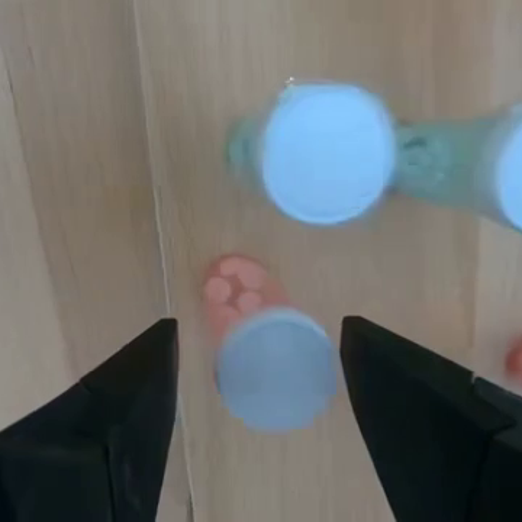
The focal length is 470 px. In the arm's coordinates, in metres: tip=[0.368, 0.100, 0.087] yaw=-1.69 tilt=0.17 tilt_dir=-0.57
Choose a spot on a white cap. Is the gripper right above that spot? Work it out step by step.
White cap: pixel (328, 135)
Where the gripper would land: (263, 340)
Offset right in the picture ≈ 0.009 m
Offset up in the picture ≈ 0.045 m
Picture right, in the arm's axes = (cos(yaw), sin(yaw)) = (cos(-1.69), sin(-1.69)) = (-0.119, -0.993)
Picture up, in the arm's axes = (-sin(yaw), cos(yaw)) = (0.993, -0.119)
Move = offset right × picture right + offset up × picture up = 0.009 × (-0.119, -0.993) + 0.045 × (0.993, -0.119) = (0.044, -0.014) m
Target = tip + move = (0.368, 0.100) + (0.044, -0.014) = (0.412, 0.086) m
Length of the move = √(0.044² + (-0.014)²) = 0.046 m
Lined up (within 0.02 m)? 0.046 ≥ 0.02, so no
